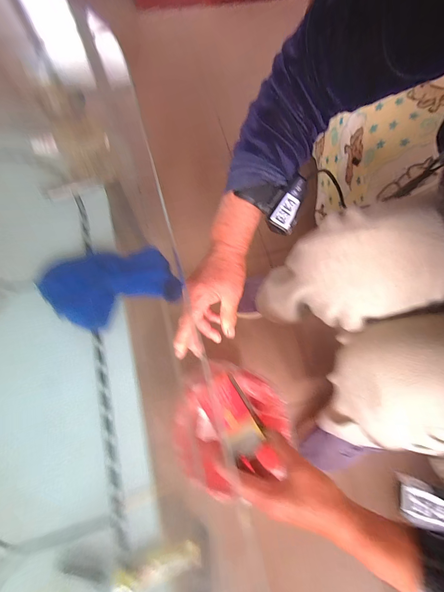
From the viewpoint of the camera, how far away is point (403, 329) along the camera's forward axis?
0.237 m

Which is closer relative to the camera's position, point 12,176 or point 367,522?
point 367,522

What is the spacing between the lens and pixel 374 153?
461 mm

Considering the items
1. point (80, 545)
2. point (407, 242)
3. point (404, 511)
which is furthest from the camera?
point (80, 545)

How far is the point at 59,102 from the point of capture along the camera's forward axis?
1.019 feet

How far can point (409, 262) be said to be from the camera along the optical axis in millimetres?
209

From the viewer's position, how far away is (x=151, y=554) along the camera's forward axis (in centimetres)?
26.4

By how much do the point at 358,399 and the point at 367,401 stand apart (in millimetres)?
11

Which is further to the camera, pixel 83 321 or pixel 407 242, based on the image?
pixel 83 321

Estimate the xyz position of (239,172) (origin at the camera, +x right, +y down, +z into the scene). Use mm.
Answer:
(21, -148, 299)

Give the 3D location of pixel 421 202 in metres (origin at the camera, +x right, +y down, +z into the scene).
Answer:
(0.199, -0.093, 0.249)

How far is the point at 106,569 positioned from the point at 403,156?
0.711 m

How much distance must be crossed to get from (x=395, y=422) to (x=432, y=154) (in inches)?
18.15

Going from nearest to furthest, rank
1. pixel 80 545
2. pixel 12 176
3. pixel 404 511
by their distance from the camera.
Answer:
pixel 404 511
pixel 80 545
pixel 12 176

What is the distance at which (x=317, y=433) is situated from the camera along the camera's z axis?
0.551 meters

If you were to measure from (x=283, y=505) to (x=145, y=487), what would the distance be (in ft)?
0.512

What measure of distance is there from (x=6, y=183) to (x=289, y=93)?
0.464m

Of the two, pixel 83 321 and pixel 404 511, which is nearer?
pixel 404 511

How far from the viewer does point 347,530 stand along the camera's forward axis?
240 millimetres

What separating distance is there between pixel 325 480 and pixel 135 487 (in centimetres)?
21.3

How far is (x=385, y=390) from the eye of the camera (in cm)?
21.8

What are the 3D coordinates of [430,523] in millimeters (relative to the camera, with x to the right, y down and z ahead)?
(185, 203, 223)

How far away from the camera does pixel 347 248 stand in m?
0.226
